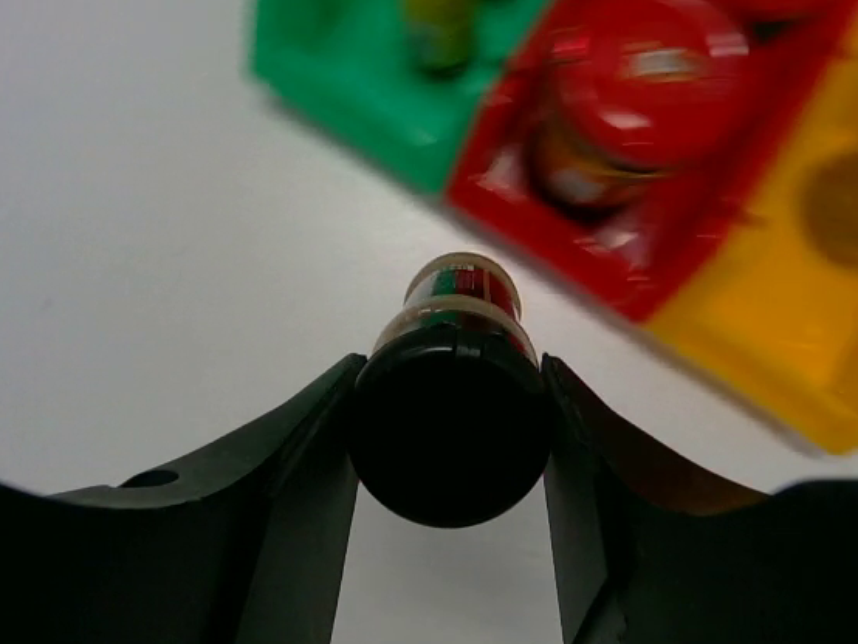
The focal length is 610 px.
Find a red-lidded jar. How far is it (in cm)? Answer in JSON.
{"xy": [651, 62], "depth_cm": 20.2}
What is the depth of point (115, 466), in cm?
33.0
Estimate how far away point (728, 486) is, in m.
0.073
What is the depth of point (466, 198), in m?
0.299
